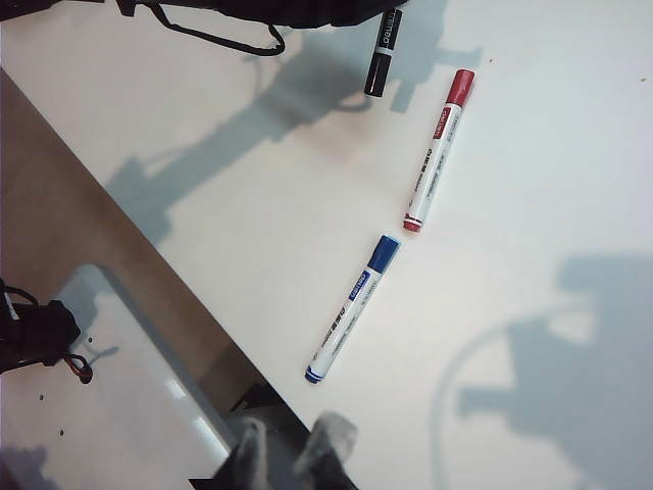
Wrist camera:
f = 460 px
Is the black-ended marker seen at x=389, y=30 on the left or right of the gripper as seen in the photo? right
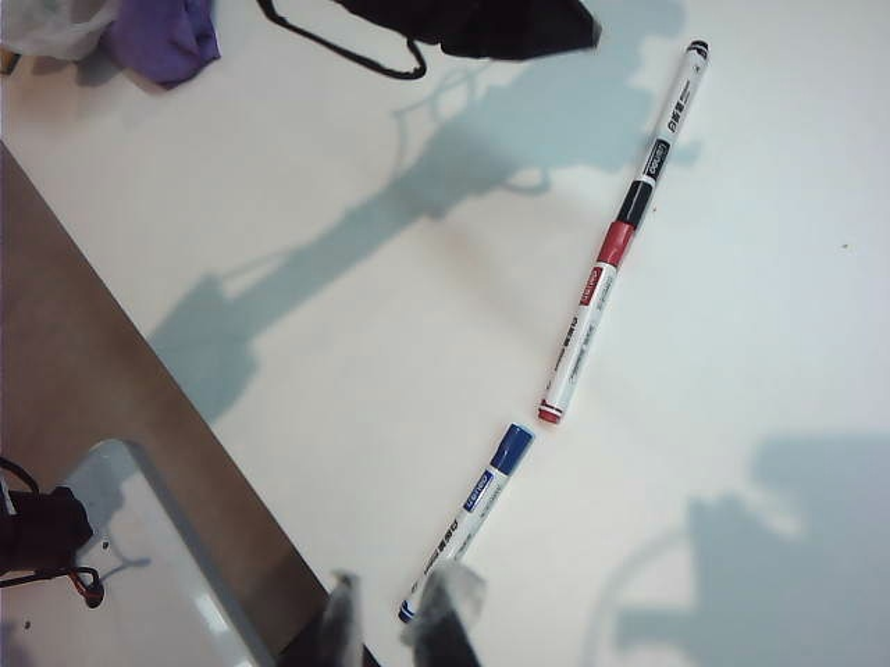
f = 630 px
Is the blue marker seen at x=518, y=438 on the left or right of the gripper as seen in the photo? right
